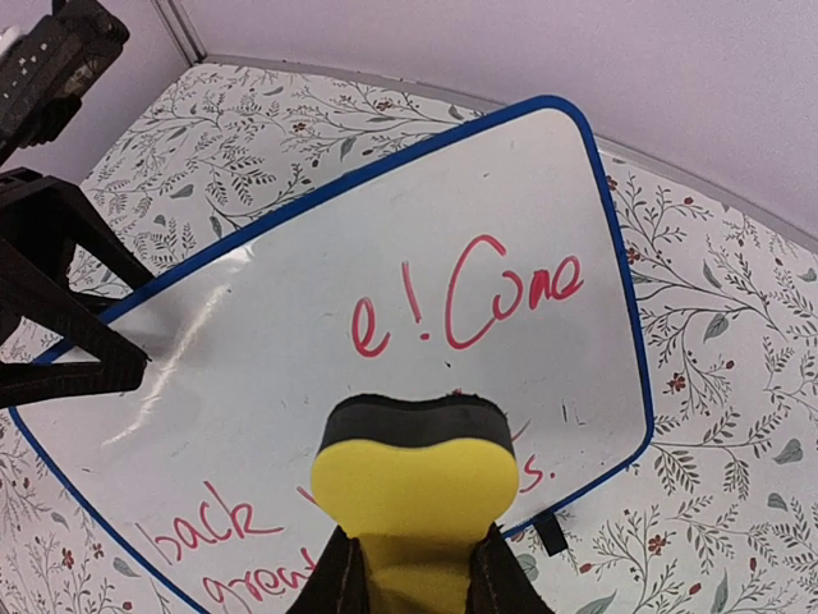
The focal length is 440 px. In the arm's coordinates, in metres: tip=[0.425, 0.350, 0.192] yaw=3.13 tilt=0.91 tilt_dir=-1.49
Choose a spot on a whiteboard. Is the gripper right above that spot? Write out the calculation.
Whiteboard: pixel (455, 267)
Spot straight below the gripper: (416, 528)
Error right in the image ~ 0.013 m
Error up in the image ~ 0.094 m
Image right, in the arm's axes = (cos(yaw), sin(yaw)) = (cos(3.13), sin(3.13)) = (-1.000, 0.012)
Image up, in the arm's axes = (-sin(yaw), cos(yaw)) = (-0.012, -1.000)
Move = error right * image right + error up * image up = 0.013 * (-1.000, 0.012) + 0.094 * (-0.012, -1.000) = (-0.014, -0.094) m
Target = tip + move = (0.425, 0.350) + (-0.014, -0.094) = (0.411, 0.256) m
Length of the move = sqrt((-0.014)**2 + (-0.094)**2) = 0.095 m
Lined up (within 0.02 m)? 0.095 >= 0.02, so no
